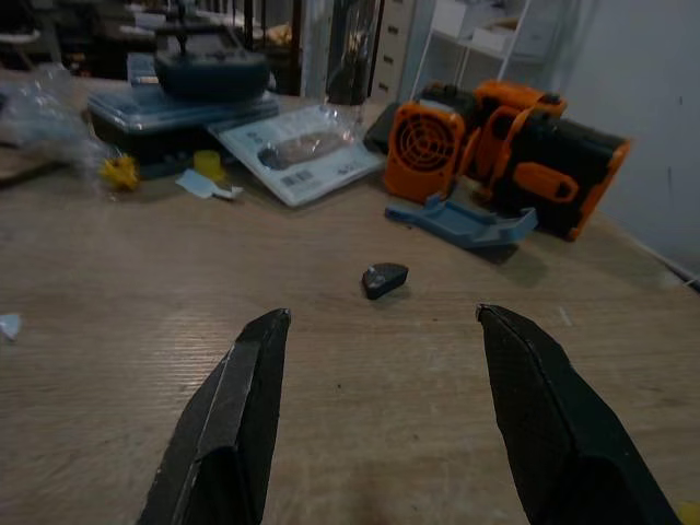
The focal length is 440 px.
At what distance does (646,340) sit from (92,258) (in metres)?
0.344

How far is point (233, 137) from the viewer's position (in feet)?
1.249

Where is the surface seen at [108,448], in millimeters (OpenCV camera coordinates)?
(-94, 76, 173)

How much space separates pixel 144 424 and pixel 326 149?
293 mm

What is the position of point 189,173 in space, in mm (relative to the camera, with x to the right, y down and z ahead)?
(-132, -68, 369)

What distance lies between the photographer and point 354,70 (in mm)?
474

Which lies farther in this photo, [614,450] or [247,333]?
[247,333]

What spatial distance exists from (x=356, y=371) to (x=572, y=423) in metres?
0.161

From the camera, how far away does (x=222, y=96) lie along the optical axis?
1.241 feet

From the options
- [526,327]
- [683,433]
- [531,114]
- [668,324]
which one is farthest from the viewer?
[531,114]

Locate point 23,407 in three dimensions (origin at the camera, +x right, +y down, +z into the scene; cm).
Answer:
(-13.4, 6.3, 18.3)

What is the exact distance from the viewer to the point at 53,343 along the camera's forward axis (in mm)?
212

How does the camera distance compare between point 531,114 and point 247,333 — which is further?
point 531,114

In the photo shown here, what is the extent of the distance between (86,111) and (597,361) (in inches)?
16.44

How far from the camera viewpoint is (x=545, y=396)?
7.5cm

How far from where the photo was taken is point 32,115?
0.337m

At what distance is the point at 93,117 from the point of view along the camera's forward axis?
14.17 inches

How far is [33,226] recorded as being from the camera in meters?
0.289

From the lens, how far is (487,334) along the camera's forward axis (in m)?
0.107

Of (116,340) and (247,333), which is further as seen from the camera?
(116,340)

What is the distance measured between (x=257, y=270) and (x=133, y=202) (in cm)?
12.3

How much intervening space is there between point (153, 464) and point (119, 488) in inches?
0.52

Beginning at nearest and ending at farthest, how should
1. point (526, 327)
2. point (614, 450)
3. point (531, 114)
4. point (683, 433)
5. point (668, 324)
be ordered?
1. point (614, 450)
2. point (526, 327)
3. point (683, 433)
4. point (668, 324)
5. point (531, 114)
